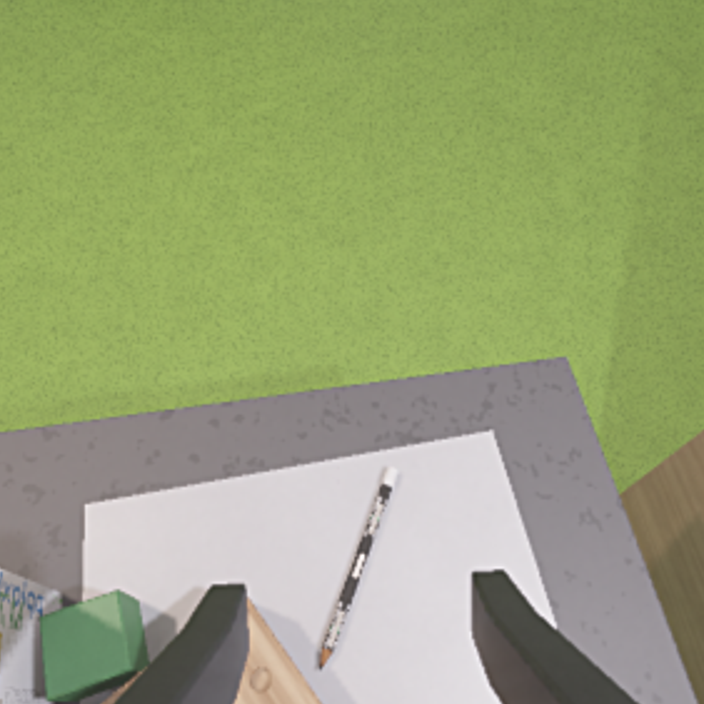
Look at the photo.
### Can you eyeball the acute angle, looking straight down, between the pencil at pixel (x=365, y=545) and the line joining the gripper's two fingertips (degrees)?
67°

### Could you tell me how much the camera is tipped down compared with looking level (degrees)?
60°

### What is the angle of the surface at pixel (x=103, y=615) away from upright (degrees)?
90°

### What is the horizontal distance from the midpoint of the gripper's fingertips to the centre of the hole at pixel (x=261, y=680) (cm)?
4 cm

